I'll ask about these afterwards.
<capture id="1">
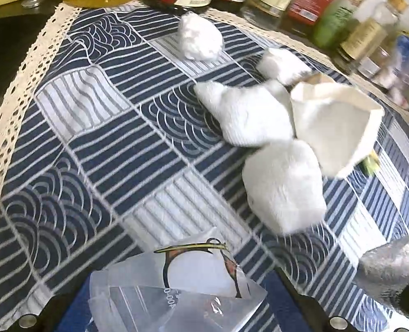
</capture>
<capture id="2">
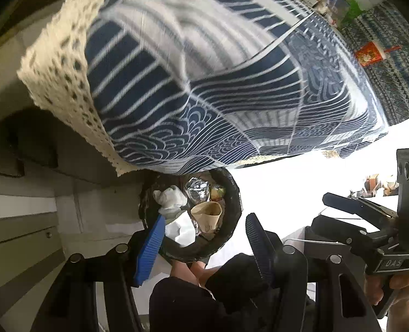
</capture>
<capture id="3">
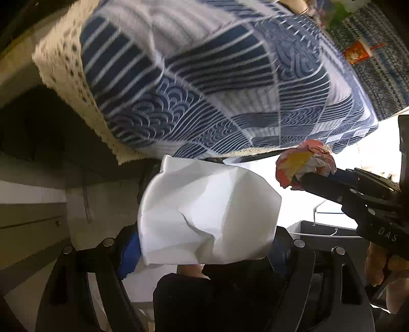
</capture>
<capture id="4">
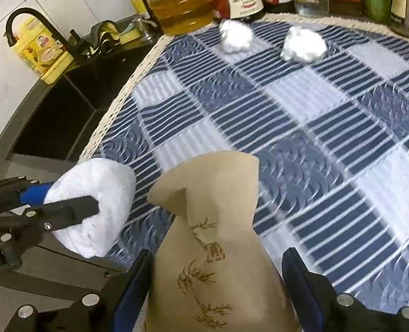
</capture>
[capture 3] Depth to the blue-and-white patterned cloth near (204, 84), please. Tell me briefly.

Around 12.7 cm.

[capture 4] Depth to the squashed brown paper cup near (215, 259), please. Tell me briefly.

About 8.5 cm.

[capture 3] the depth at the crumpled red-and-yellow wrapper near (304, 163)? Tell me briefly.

Approximately 11.8 cm.

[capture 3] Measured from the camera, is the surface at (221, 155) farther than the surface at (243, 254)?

Yes.

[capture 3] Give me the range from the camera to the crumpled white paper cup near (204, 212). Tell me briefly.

Somewhere near 9.1 cm.

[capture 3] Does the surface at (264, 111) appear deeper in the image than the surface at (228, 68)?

Yes.

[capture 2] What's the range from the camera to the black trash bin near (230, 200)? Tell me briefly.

Roughly 43.2 cm.

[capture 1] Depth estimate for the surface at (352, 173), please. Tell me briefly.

About 28.4 cm from the camera.

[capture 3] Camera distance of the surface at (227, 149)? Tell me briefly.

34.4 cm or so.

